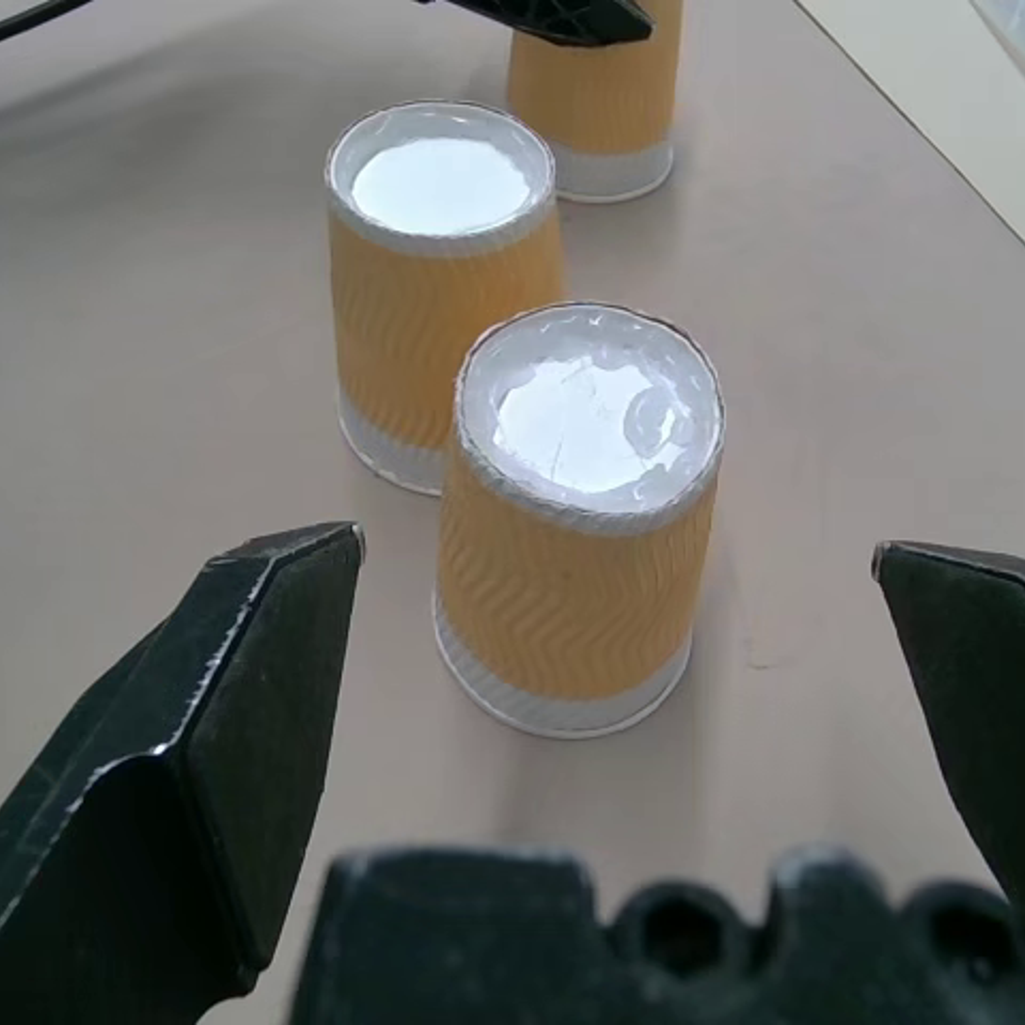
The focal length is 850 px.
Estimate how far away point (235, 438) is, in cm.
25.8
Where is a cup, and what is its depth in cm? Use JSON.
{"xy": [447, 246], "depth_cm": 19.5}
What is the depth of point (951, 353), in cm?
30.6
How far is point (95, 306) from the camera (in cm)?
28.2
